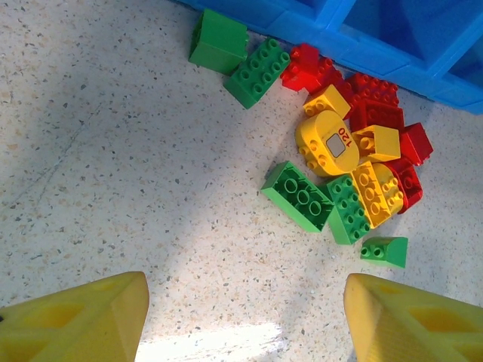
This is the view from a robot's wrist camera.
<question>To drag the yellow brick near 378,141 toward the centre of the photo, which way should it be pulled, right or left?</question>
<answer>Left.</answer>
<question>If the photo were a map with north at the top, would the small green brick near 220,38 be south of the yellow brick near 378,141?</question>
<answer>No.</answer>
<question>A person stands across from the camera looking straight at it. To that person, is the yellow brick near 378,141 on the left or right side of the small green brick near 220,38?</question>
<answer>Left.</answer>
<question>If the photo were read like a map with north at the top, which of the small green brick near 220,38 or the yellow brick near 378,141 would be further south?</question>
<answer>The yellow brick.</answer>
